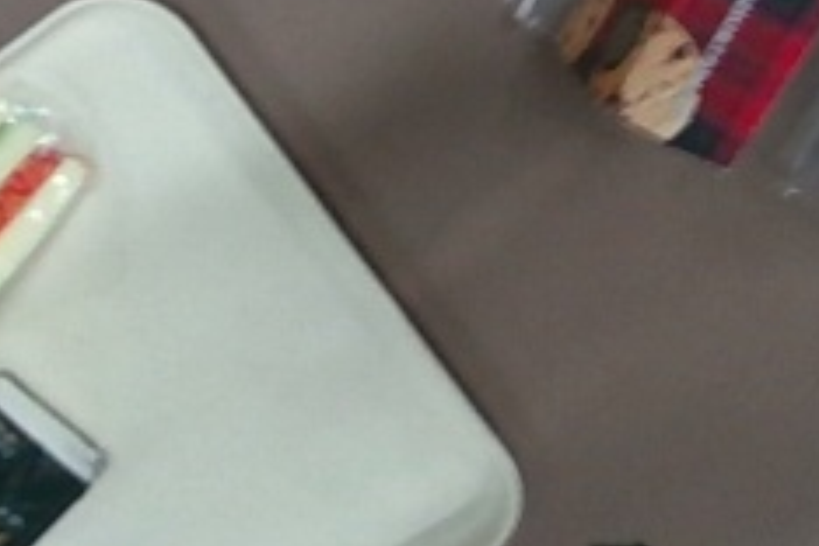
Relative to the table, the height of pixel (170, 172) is 0.0 cm.
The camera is 46.9 cm above the table.
